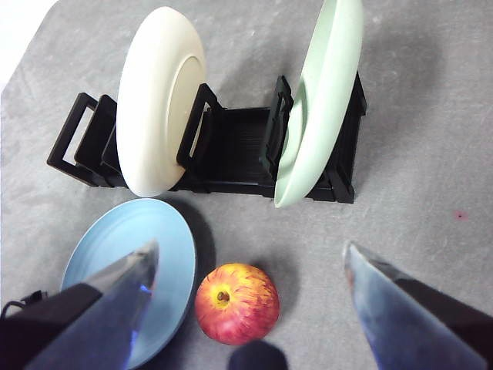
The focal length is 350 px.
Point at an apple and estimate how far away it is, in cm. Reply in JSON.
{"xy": [236, 303], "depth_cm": 29.2}
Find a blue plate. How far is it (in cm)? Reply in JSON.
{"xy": [171, 258], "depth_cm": 41.1}
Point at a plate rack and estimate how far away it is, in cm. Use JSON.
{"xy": [231, 146], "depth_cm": 44.7}
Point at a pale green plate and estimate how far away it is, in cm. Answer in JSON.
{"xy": [323, 92], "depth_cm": 21.4}
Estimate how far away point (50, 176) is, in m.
0.59
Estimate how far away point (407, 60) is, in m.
0.39
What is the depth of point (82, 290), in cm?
9.0
